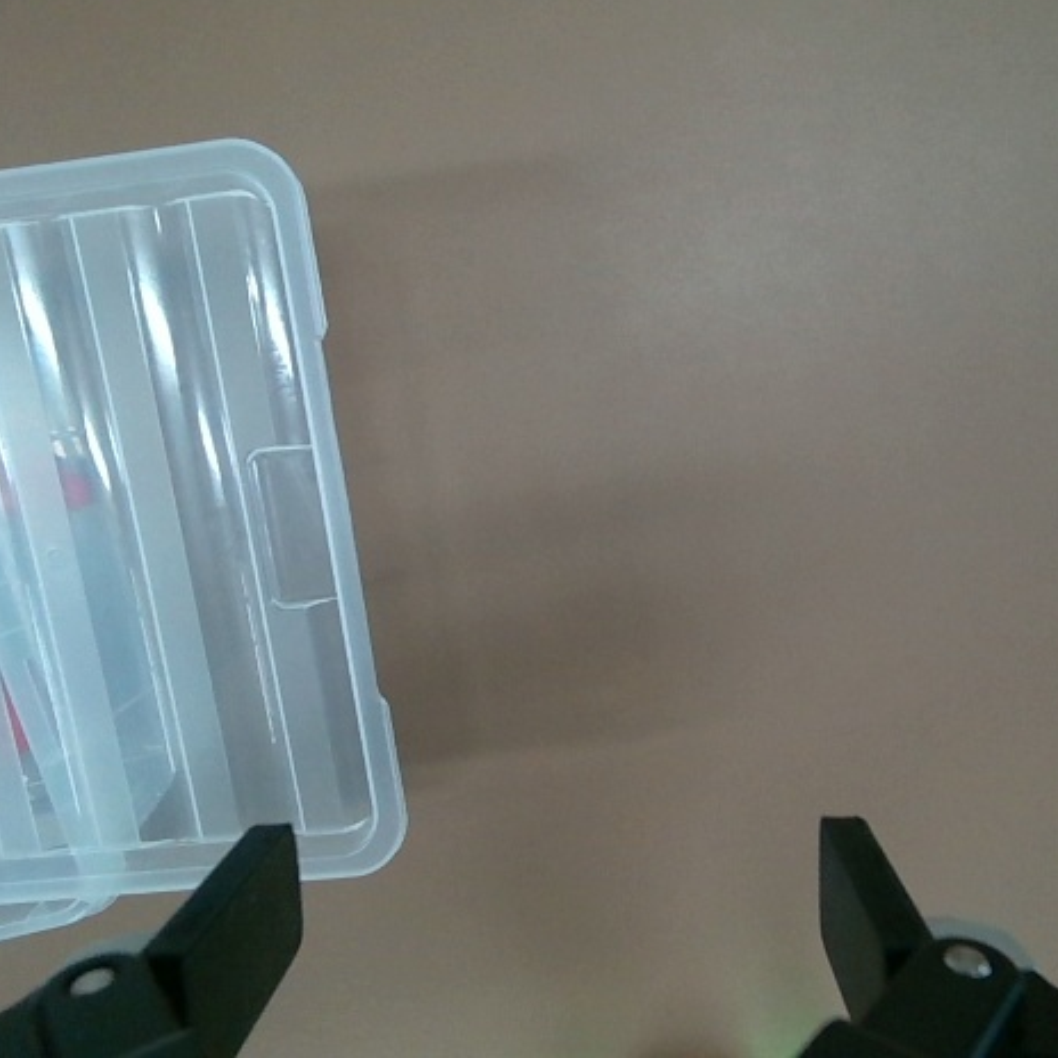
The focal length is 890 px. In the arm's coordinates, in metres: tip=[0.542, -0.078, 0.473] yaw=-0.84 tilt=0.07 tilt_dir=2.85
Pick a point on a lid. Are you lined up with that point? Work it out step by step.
Lid: at (133, 536)
Spot straight below the gripper: (638, 497)
Offset right in the picture ≈ -0.275 m
Offset up in the picture ≈ 0.000 m
Picture right, in the arm's axes = (cos(yaw), sin(yaw)) = (cos(-0.84), sin(-0.84)) = (0.667, -0.745)
Picture up, in the arm's axes = (-sin(yaw), cos(yaw)) = (0.745, 0.667)
Move = offset right · picture right + offset up · picture up = -0.275 · (0.667, -0.745) + 0.000 · (0.745, 0.667) = (-0.183, 0.205) m
Goal = tip + move = (0.542, -0.078) + (-0.183, 0.205) = (0.359, 0.127) m
Distance to move = √((-0.183)² + 0.205²) = 0.275 m
Lined up (within 0.02 m)? 0.275 ≥ 0.02, so no
